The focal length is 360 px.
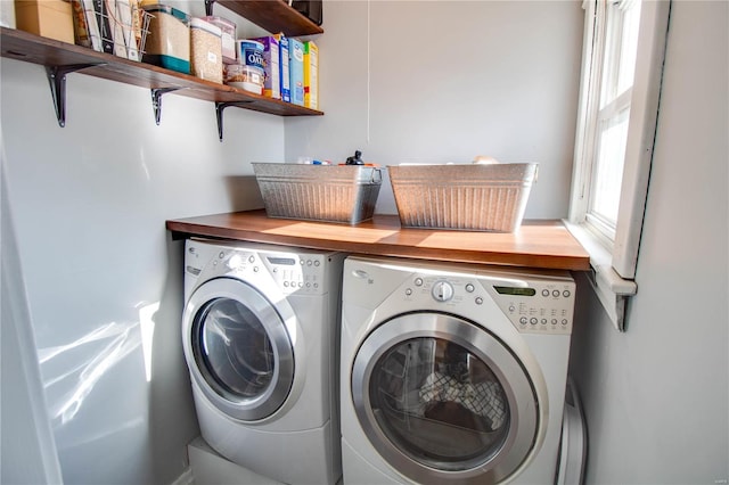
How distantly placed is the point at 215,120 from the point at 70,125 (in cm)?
59

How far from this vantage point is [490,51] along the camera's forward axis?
1559 millimetres

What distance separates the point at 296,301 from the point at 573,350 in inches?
42.8

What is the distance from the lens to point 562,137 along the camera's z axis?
4.96 ft

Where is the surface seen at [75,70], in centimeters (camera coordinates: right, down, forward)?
(-81, -49, 100)

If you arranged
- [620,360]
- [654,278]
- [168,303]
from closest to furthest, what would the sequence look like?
[654,278], [620,360], [168,303]

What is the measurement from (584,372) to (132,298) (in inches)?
63.1

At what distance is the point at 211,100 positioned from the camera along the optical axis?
1.53 metres

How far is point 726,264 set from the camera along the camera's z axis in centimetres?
43

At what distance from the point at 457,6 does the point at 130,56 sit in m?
1.32

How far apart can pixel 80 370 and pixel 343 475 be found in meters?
0.94

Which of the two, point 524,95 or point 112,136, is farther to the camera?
point 524,95

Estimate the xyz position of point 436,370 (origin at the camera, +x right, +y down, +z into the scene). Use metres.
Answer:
(0.22, 0.39, 1.08)

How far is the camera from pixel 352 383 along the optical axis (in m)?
1.13

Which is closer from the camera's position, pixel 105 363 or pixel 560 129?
pixel 105 363

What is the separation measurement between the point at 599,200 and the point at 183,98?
165 cm

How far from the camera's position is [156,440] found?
1411 mm

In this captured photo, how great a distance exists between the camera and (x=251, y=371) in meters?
1.39

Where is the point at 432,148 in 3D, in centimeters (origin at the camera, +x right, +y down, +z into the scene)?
(32, -45, 171)

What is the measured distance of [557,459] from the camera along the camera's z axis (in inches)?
39.6

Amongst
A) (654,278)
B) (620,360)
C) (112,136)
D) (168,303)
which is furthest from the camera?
(168,303)

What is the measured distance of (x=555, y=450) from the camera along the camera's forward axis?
96cm
